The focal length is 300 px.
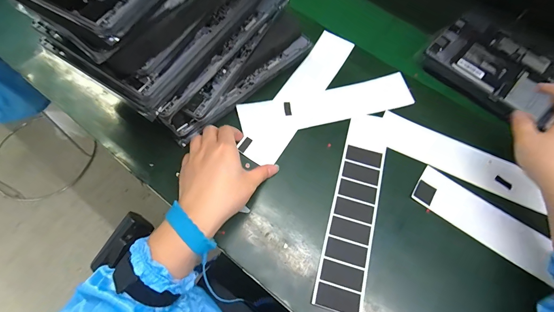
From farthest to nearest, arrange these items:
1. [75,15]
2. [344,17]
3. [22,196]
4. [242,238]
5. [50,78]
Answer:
[22,196], [344,17], [50,78], [242,238], [75,15]

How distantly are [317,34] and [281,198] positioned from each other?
0.971 feet

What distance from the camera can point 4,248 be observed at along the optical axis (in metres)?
1.00

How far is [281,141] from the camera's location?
42.2 centimetres

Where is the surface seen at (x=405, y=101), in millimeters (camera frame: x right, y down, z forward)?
(199, -83, 457)

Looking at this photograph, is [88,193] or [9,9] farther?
[88,193]

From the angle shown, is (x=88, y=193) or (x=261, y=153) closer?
(x=261, y=153)

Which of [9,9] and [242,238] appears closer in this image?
[242,238]

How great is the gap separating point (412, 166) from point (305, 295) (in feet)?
0.74

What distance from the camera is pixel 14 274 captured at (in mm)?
984

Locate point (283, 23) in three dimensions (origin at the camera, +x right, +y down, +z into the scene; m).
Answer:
(0.010, -0.199, 0.446)

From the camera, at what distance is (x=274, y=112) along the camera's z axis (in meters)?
0.44

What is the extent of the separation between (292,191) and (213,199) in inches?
4.75

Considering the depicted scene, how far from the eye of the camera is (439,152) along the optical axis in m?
0.42

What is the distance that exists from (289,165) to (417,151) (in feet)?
0.60

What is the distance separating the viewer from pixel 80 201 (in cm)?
110.3

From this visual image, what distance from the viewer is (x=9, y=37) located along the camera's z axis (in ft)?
1.59

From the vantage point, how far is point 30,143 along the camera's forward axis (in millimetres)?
1188

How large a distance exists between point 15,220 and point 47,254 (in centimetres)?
17.3

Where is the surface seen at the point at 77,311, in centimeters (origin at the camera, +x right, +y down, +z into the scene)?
(-20.1, 15.6, 29.8)

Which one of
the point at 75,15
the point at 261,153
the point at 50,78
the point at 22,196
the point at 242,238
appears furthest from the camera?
the point at 22,196

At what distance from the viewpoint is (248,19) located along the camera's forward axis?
40.7cm

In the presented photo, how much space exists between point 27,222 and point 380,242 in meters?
1.23
